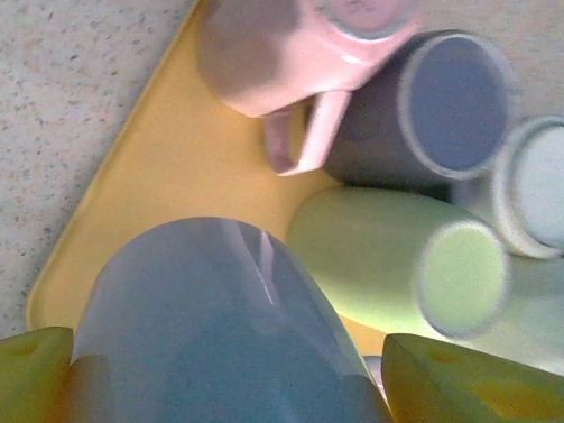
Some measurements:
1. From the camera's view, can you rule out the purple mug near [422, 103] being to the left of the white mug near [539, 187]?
no
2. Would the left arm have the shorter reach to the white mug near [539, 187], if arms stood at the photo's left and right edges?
no
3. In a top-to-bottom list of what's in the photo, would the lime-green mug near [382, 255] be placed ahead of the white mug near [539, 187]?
no
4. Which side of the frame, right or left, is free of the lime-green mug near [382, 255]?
left
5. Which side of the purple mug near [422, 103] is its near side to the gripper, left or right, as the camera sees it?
left
